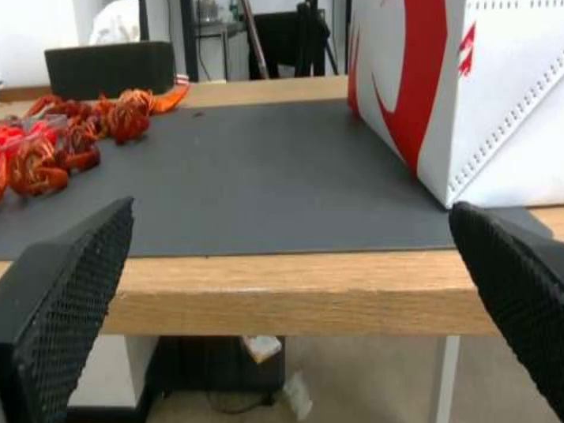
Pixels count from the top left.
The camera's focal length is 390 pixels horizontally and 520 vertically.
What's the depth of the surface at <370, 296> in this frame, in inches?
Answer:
7.2
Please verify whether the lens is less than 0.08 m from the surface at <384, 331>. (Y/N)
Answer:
N
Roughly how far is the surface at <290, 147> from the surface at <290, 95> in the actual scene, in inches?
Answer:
10.3
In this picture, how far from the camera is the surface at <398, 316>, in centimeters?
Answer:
18.5
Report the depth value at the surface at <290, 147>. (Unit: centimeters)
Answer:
37.8
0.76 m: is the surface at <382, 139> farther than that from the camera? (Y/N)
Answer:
N
